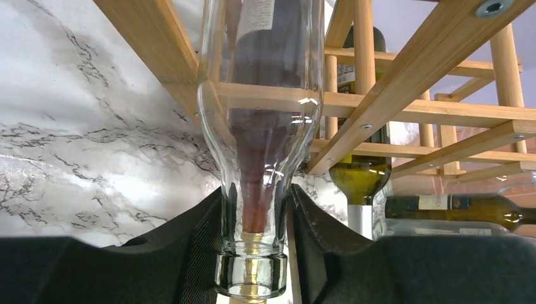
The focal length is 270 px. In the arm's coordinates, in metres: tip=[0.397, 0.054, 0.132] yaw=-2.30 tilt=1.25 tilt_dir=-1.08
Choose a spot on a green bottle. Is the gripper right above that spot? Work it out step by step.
Green bottle: pixel (361, 180)
Going straight down, the gripper lands at: (159, 200)
Gap right in the image ≈ 0.191 m
Gap up in the image ≈ 0.027 m
Image right, in the arm's axes = (cos(yaw), sin(yaw)) = (cos(-2.30), sin(-2.30)) = (-0.666, -0.746)
Image up, in the arm's axes = (-sin(yaw), cos(yaw)) = (0.746, -0.666)
Move = gap right · image right + gap up · image up = 0.191 · (-0.666, -0.746) + 0.027 · (0.746, -0.666) = (-0.107, -0.160) m
New position = tip + move = (0.397, 0.054) + (-0.107, -0.160) = (0.290, -0.106) m
Distance to move = √((-0.107)² + (-0.160)²) = 0.192 m
Lined up (within 0.02 m)? 0.192 ≥ 0.02, so no
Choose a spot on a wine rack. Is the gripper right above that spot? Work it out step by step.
Wine rack: pixel (404, 83)
Going straight down, the gripper lands at: (159, 200)
Gap right in the image ≈ 0.014 m
Gap up in the image ≈ 0.042 m
Image right, in the arm's axes = (cos(yaw), sin(yaw)) = (cos(-2.30), sin(-2.30)) = (-0.666, -0.746)
Image up, in the arm's axes = (-sin(yaw), cos(yaw)) = (0.746, -0.666)
Move = gap right · image right + gap up · image up = 0.014 · (-0.666, -0.746) + 0.042 · (0.746, -0.666) = (0.022, -0.038) m
New position = tip + move = (0.397, 0.054) + (0.022, -0.038) = (0.419, 0.016) m
Distance to move = √(0.022² + (-0.038)²) = 0.044 m
Lined up (within 0.02 m)? 0.044 ≥ 0.02, so no
